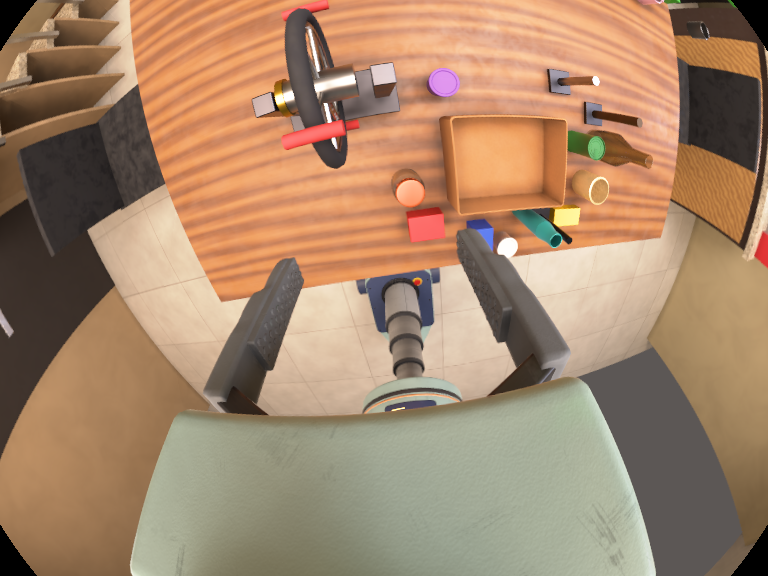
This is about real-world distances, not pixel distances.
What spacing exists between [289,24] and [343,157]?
0.186 m

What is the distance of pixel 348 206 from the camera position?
0.608 meters

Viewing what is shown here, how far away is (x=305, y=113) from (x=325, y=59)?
20.1 centimetres

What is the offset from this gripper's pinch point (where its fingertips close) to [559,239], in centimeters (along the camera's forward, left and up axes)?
(33.7, -36.3, 8.3)

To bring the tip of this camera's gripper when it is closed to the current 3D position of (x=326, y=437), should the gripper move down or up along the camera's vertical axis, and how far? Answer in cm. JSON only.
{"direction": "down", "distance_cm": 4.0}

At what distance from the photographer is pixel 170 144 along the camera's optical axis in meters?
0.471

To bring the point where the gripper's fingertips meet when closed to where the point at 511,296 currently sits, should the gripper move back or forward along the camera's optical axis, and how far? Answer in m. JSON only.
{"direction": "back", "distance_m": 0.054}

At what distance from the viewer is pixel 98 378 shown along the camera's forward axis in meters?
1.238

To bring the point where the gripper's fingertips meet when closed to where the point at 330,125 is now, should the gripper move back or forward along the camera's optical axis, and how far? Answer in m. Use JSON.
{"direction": "forward", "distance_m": 0.082}

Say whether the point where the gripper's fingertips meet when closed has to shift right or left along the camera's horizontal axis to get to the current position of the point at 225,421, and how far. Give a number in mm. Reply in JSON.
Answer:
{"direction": "left", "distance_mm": 27}

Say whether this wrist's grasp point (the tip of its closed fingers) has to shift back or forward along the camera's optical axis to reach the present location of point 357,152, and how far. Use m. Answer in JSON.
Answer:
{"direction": "forward", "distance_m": 0.401}

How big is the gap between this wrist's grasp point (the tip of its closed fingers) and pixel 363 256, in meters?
0.558

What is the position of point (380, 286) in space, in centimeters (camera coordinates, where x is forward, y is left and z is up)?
(136.5, 1.8, 0.8)

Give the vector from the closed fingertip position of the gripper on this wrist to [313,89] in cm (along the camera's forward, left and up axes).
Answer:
(6.5, 6.1, 16.8)

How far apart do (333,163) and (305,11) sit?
0.195 metres

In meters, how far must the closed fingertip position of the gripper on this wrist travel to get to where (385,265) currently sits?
0.571

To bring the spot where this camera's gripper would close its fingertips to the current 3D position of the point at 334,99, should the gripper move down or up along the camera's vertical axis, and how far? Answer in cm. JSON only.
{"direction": "up", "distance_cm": 22.1}

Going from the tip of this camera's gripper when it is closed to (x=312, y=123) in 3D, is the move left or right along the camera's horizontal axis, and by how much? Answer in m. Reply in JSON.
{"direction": "left", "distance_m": 0.065}

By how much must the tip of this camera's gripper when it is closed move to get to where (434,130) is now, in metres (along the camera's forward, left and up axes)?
(0.374, -0.112, 0.321)

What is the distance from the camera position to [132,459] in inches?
50.96
